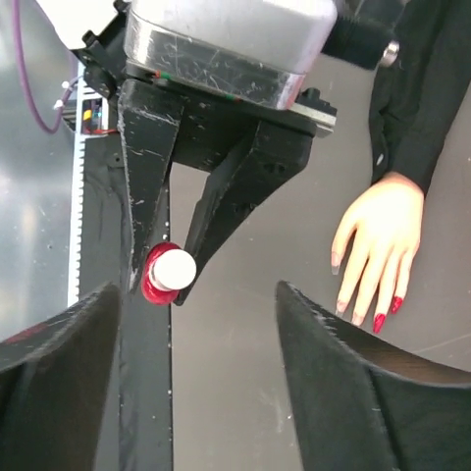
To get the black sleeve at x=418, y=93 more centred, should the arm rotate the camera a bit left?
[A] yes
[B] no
[B] no
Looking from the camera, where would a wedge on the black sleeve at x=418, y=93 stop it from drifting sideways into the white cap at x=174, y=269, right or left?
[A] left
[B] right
[A] left
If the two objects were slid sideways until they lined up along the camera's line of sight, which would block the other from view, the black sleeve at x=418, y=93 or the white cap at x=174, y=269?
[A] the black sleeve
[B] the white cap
[B] the white cap
